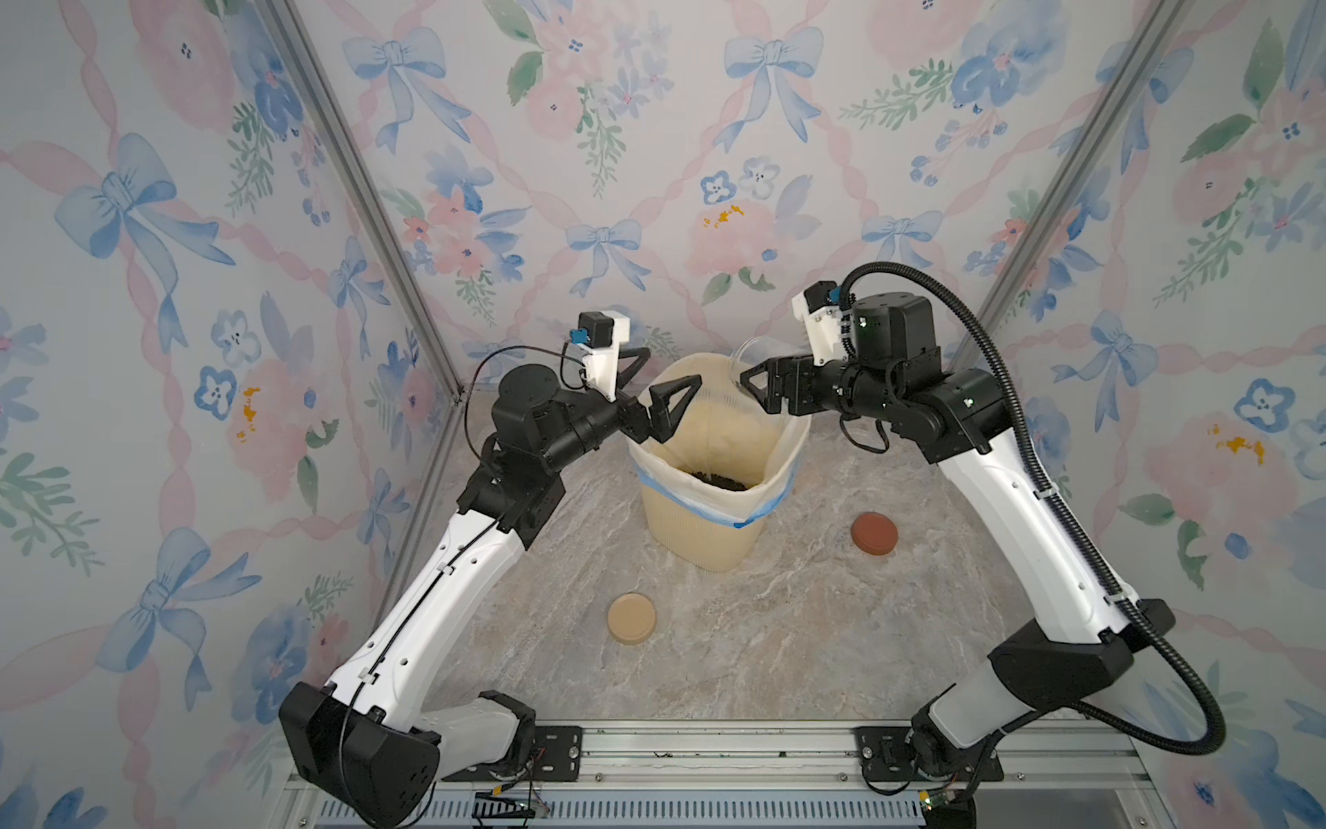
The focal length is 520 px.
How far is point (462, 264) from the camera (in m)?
1.021
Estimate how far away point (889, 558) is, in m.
0.962
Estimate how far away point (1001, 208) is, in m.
0.933
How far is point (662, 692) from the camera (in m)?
0.815
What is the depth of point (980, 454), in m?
0.437
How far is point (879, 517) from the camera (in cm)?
100.8
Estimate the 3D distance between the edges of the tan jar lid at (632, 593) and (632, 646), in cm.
8.5
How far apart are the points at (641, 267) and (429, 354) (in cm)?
51.5
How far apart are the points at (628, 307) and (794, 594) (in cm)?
66.4
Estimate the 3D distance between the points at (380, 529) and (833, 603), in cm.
84.1
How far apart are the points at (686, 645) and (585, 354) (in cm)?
55.2
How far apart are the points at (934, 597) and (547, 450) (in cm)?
75.4
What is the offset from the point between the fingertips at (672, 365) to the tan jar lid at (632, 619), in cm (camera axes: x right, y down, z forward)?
-6.6, 39.4, 23.7
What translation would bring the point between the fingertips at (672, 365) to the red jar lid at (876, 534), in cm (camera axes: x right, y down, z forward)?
38.8, 26.9, 34.1
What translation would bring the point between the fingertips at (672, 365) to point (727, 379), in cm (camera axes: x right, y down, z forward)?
7.6, 0.9, 6.8
